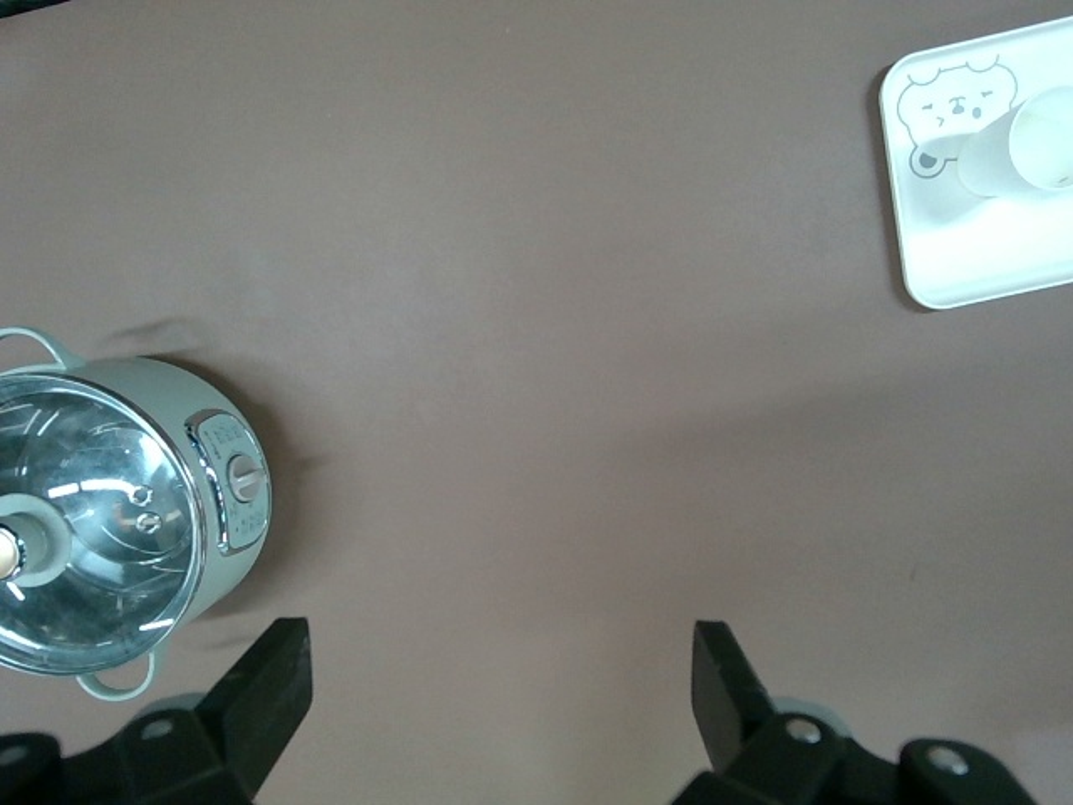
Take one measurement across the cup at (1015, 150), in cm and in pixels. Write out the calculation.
Real span: about 6.9 cm
Edges: (1015, 108), (1015, 195)
Span in pixels = 195 - 108 = 87 px
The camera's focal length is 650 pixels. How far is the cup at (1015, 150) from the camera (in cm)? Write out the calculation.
Distance from the camera = focal length * real span / span in pixels = 650 * 6.9 / 87 = 51.6 cm
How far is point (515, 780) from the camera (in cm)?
65.9
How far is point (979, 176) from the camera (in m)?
0.558
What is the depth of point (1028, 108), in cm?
51.2
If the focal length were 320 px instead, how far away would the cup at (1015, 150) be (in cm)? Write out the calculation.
Distance from the camera = focal length * real span / span in pixels = 320 * 6.9 / 87 = 25.4 cm
